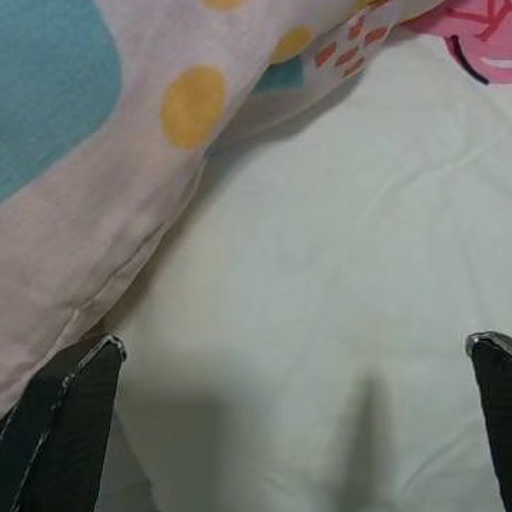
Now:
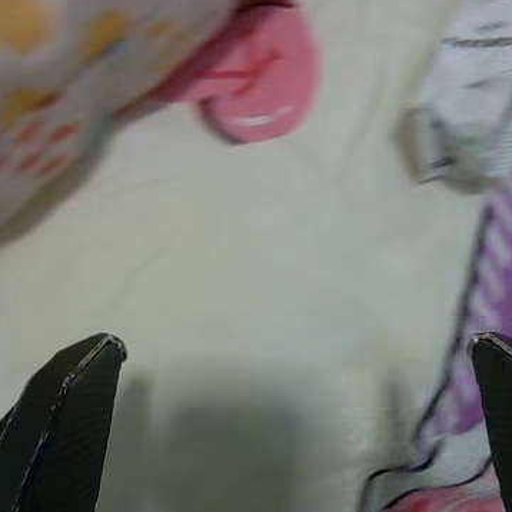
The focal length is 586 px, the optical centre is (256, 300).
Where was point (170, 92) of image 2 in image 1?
[422, 24]
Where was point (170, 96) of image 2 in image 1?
[421, 28]
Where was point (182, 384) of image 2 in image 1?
[431, 300]
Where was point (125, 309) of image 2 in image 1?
[383, 221]
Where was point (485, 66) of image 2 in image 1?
out of view
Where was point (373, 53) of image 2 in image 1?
out of view
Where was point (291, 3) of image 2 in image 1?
out of view
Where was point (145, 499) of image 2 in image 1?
[380, 408]
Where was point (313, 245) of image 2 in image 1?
out of view
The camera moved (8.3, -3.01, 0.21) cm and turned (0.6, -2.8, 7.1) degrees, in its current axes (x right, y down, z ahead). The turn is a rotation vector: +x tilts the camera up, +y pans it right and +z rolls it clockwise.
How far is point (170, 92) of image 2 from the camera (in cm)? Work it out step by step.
Same point in image 1: (422, 24)
Lens distortion: small
Corrected for the turn = (422, 24) rotated by (-0.6, 2.8, -7.1) degrees = (417, 7)
Shift in x = 417 − 170 = 247 px
Pixels from centre = 417 − 256 = 161 px
Depth = (focal length × move right − pixels from centre × move ahead) ÷ shift = (586 × 8.3 − 161 × 0.21) ÷ 247 = (4863.8 − 33.81) ÷ 247 = 4829.99 ÷ 247 = 19.6 cm
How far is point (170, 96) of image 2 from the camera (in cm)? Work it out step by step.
Same point in image 1: (421, 28)
Lens distortion: small
Corrected for the turn = (421, 28) rotated by (-0.6, 2.8, -7.1) degrees = (416, 12)
Shift in x = 416 − 170 = 246 px
Pixels from centre = 416 − 256 = 160 px
Depth = (focal length × move right − pixels from centre × move ahead) ÷ shift = (586 × 8.3 − 160 × 0.21) ÷ 246 = (4863.8 − 33.6) ÷ 246 = 4830.2 ÷ 246 = 19.6 cm
